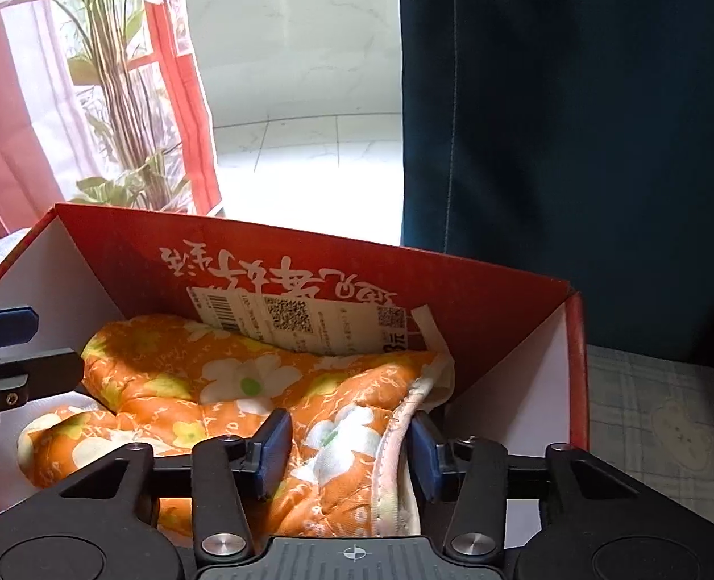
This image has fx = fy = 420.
### What's the z-distance of the red-and-white curtain at pixel <177, 66> from the camera? In mm, please.
687

### What is the depth value of the red box at pixel <307, 259>? In mm, please.
194

### What distance separates the white barcode label at pixel <302, 321> from the camera? In mm, please.
223

### Give me the range from the camera to pixel <204, 305>. In mm, please.
239

### Looking at this photo, is pixel <567, 406> or pixel <690, 195> farther from where the picture was taken?
pixel <690, 195>

### Depth reading at pixel <313, 325>? In mm, please.
223

### I want to know how far pixel <448, 21> is from the camera. In mm, please.
194

